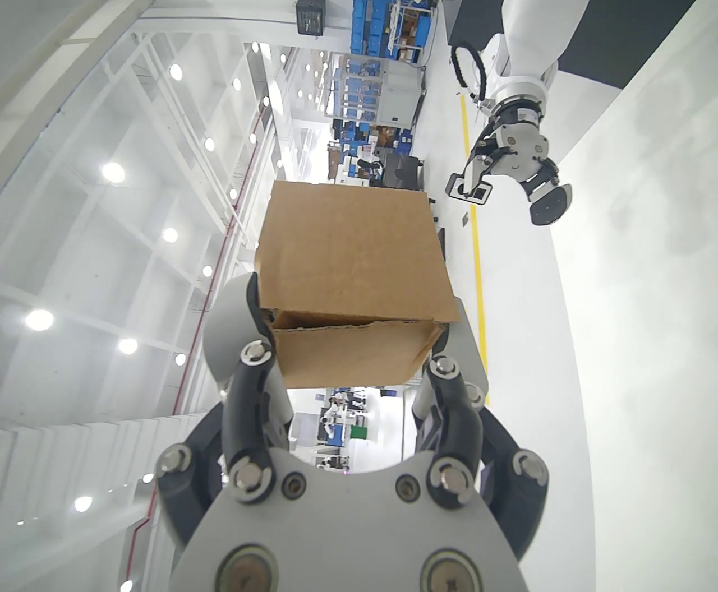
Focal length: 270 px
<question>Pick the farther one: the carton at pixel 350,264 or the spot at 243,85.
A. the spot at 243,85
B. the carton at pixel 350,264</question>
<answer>A</answer>
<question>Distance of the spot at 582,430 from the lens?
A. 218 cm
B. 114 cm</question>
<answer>B</answer>
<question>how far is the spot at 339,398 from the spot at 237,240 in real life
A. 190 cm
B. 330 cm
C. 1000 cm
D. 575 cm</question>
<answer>D</answer>
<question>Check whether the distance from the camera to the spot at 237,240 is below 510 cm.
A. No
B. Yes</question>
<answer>A</answer>
